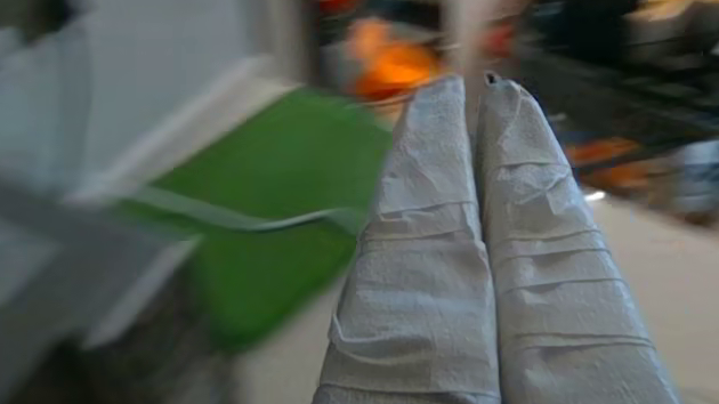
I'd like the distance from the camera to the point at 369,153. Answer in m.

around 1.04 m

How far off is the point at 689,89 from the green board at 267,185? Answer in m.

around 0.85 m

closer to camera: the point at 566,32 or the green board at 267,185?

the green board at 267,185

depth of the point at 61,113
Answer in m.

around 0.87 m

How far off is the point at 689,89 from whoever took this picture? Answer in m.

around 1.35 m

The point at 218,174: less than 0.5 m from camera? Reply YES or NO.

NO

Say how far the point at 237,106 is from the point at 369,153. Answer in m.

around 0.23 m

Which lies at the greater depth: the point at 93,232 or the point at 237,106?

the point at 237,106

